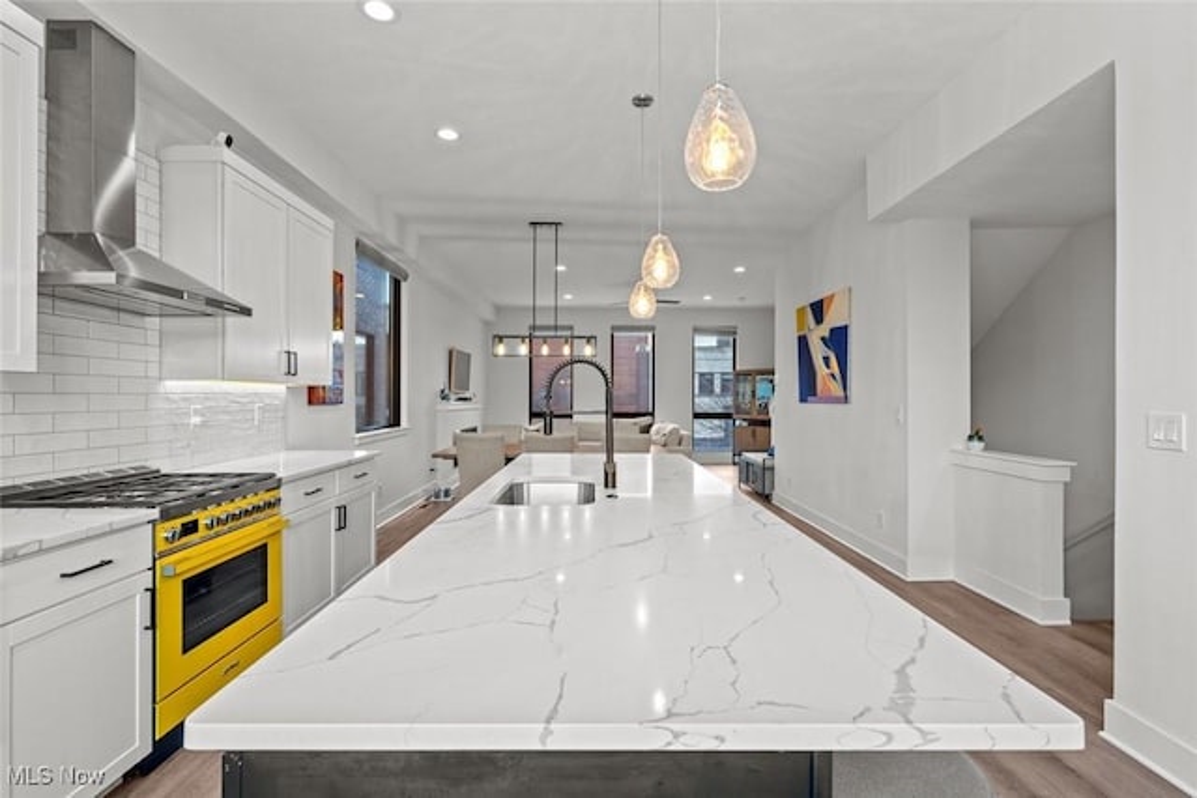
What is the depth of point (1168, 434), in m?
2.00
